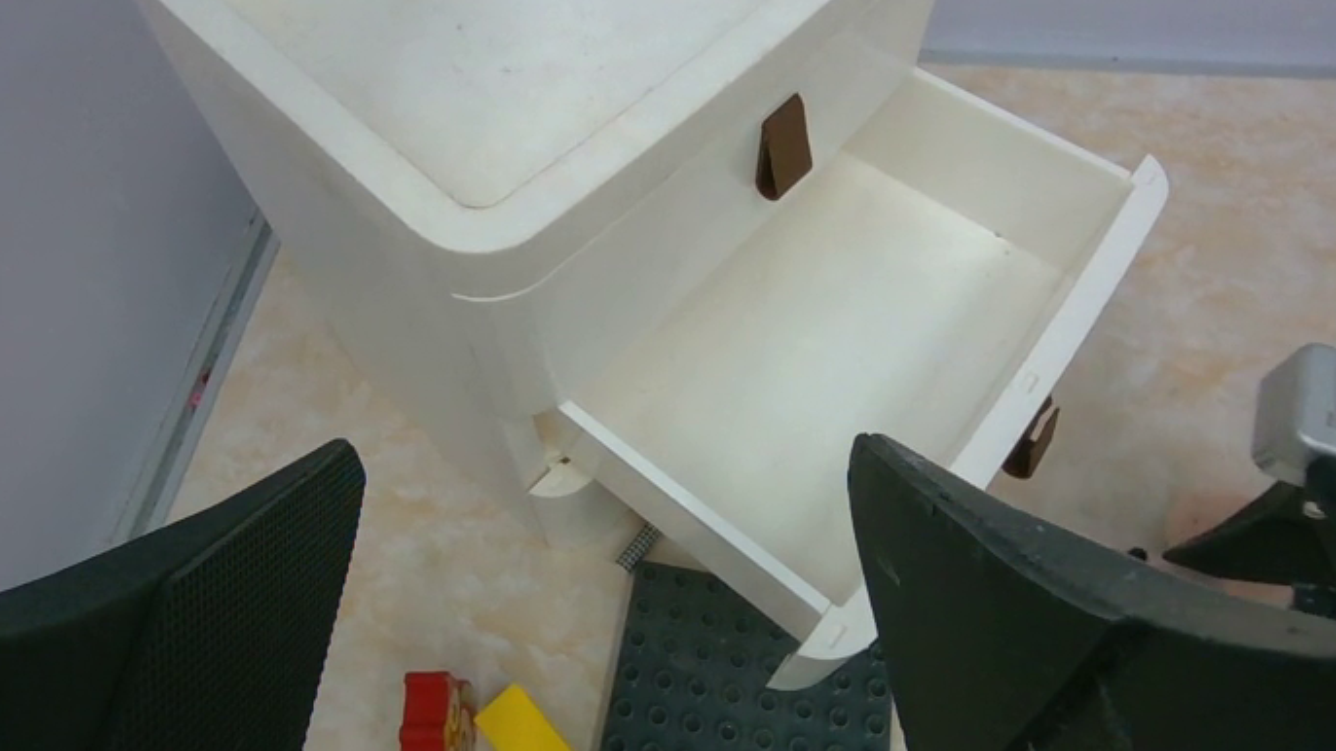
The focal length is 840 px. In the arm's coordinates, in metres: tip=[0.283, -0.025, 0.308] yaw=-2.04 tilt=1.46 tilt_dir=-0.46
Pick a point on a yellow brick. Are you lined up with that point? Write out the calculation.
Yellow brick: pixel (513, 724)
Going straight down, the gripper lands at: (635, 734)
Error right in the picture ≈ -0.055 m
Error up in the picture ≈ 0.001 m
Picture right, in the arm's axes = (cos(yaw), sin(yaw)) = (cos(-2.04), sin(-2.04)) = (-0.452, -0.892)
Picture up, in the arm's axes = (-sin(yaw), cos(yaw)) = (0.892, -0.452)
Move = error right · picture right + error up · picture up = -0.055 · (-0.452, -0.892) + 0.001 · (0.892, -0.452) = (0.026, 0.049) m
New position = tip + move = (0.283, -0.025) + (0.026, 0.049) = (0.309, 0.024) m
Length of the move = √(0.026² + 0.049²) = 0.055 m
Lined up (within 0.02 m)? 0.055 ≥ 0.02, so no
